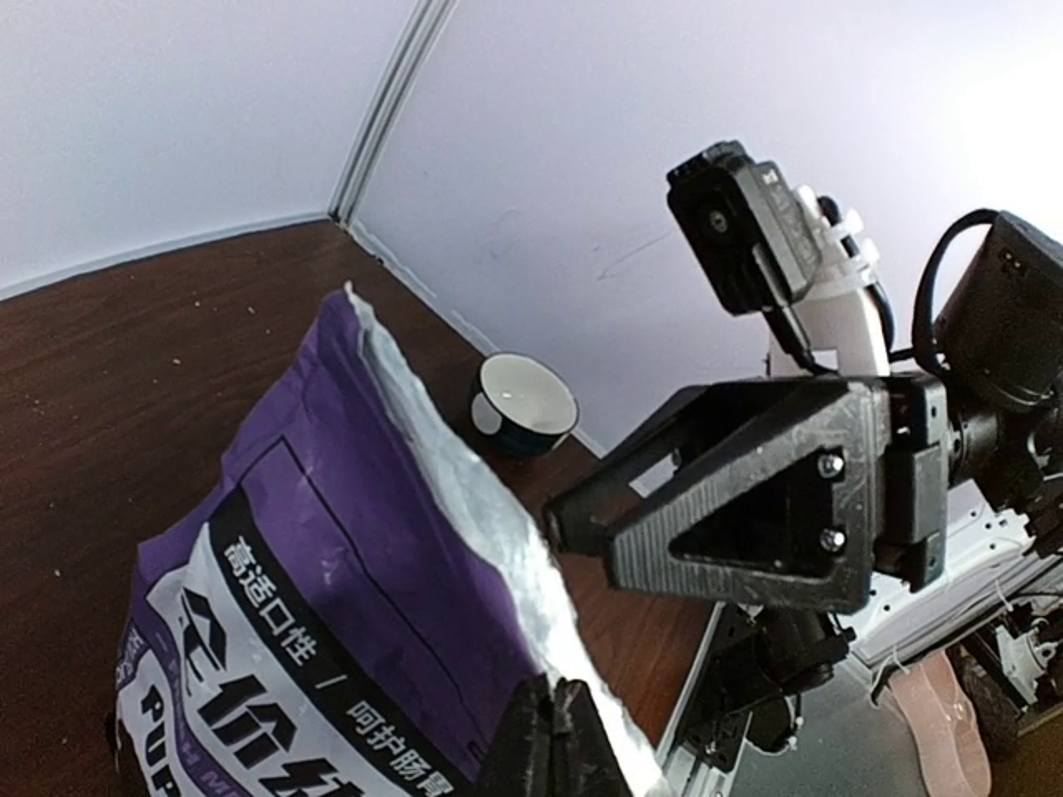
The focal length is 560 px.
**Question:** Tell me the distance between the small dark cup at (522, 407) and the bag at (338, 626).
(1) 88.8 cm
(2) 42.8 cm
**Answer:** (2)

